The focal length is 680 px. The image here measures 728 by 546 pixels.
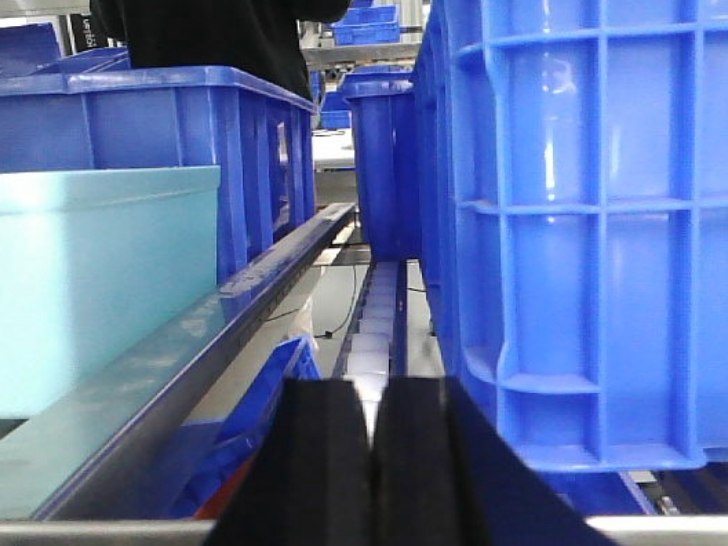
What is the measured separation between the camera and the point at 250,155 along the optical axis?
581 mm

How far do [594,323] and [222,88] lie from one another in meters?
0.379

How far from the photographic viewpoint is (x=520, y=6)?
0.203 m

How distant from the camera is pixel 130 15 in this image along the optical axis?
113.1cm

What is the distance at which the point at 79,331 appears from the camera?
0.307 metres

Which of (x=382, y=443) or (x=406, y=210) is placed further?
(x=406, y=210)

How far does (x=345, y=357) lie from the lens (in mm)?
435

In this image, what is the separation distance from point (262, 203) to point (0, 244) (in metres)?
0.356

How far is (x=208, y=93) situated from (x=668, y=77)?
0.364 meters

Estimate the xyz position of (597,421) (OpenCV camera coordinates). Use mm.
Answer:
(76, 48, 225)

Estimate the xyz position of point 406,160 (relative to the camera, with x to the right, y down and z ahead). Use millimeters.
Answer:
(39, -103, 619)

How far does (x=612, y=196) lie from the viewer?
0.216m

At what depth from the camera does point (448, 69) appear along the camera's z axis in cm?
26.1

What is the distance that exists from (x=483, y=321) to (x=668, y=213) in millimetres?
72

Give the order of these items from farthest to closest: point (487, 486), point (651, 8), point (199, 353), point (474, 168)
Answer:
point (199, 353) → point (474, 168) → point (651, 8) → point (487, 486)

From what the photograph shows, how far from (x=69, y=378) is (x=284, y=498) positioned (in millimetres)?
256

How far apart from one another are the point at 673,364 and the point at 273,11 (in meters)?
1.143

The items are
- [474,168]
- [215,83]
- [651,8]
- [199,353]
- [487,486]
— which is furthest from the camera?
[215,83]

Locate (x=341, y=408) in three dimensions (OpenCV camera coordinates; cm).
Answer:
(-0.3, 2.0, 10.0)

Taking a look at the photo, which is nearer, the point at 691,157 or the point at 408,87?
the point at 691,157

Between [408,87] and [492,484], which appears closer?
[492,484]

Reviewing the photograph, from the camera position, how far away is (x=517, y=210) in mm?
213

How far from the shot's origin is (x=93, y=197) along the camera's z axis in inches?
12.19
